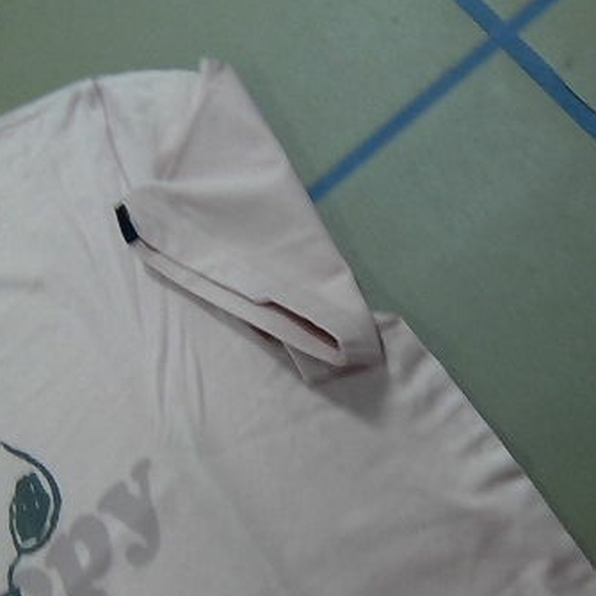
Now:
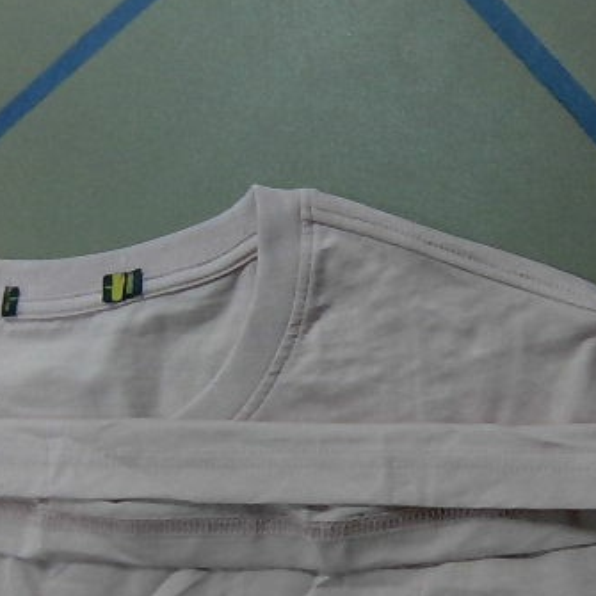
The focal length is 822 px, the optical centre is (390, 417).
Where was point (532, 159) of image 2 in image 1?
out of view
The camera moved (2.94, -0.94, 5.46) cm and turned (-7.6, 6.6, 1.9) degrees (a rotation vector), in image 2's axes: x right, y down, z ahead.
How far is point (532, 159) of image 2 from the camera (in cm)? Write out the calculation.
In image 1: out of view, so can't triangulate
Estimated depth: about 29.8 cm
